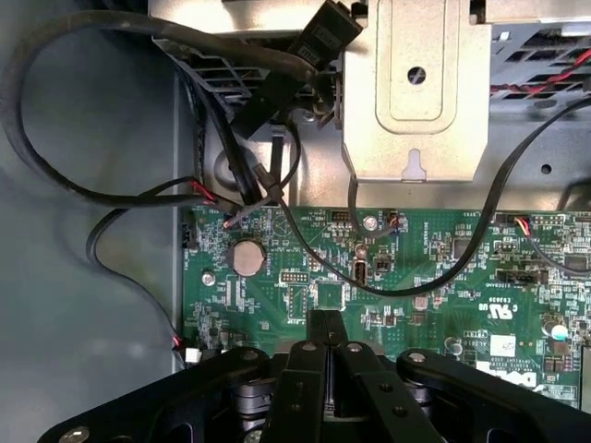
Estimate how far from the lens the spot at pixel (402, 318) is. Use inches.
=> 8.2 in
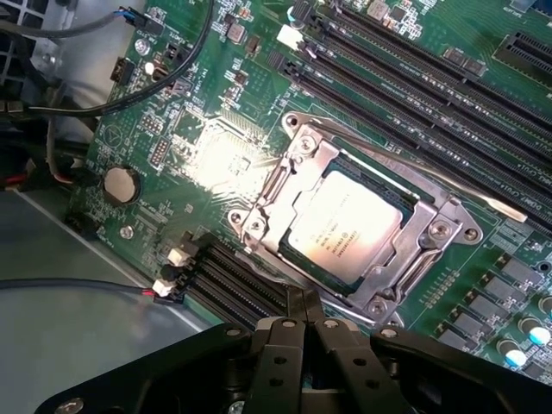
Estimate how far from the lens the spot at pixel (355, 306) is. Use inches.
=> 6.4 in
